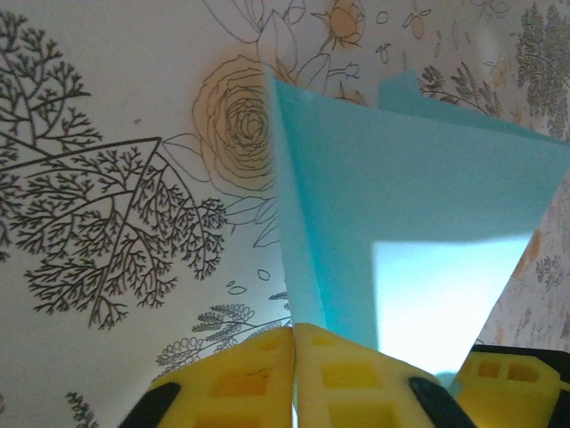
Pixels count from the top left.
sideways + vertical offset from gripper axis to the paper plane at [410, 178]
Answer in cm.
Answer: 4.0 cm to the right; 3.1 cm up
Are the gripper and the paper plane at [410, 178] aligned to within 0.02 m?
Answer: no
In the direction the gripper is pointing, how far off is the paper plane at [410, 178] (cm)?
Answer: about 4.2 cm
